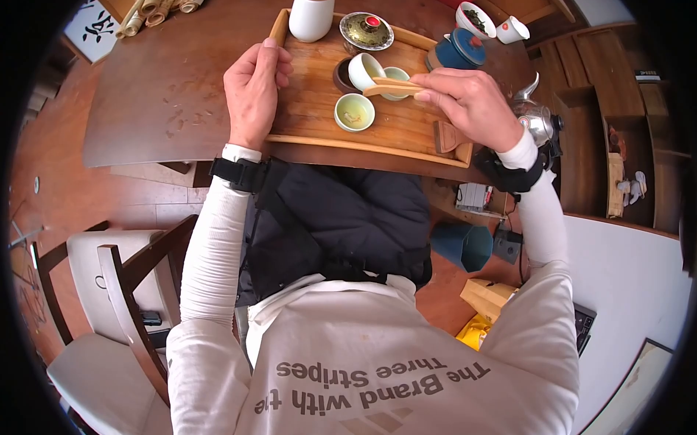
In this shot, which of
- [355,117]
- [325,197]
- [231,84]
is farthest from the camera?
[325,197]

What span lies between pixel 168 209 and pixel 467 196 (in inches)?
52.02

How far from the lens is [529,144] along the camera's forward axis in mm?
187

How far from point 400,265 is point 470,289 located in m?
1.08

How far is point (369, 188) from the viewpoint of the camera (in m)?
0.50

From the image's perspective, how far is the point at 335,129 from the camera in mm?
325

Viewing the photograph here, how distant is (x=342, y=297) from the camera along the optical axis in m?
0.33

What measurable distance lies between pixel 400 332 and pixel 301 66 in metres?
0.42

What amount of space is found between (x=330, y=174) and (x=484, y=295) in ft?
4.04

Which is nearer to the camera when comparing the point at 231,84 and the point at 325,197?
the point at 231,84

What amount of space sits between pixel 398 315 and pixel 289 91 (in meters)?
0.40

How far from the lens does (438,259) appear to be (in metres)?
1.21

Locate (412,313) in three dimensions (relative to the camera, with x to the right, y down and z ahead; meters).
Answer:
(0.120, 0.182, 0.389)

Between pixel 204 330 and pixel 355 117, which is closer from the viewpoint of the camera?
pixel 204 330

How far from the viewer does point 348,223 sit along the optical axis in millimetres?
420

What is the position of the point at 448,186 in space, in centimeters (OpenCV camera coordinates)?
(42.8, -13.4, 90.3)

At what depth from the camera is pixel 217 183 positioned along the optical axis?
219 mm

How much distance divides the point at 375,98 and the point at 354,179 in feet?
0.73

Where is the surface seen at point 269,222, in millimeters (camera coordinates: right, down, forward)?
(-141, 9, 391)

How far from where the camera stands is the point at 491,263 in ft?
4.21

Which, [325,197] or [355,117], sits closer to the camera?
[355,117]

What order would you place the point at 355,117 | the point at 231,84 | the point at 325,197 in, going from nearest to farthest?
the point at 231,84 < the point at 355,117 < the point at 325,197

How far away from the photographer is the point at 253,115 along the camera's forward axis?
205 millimetres
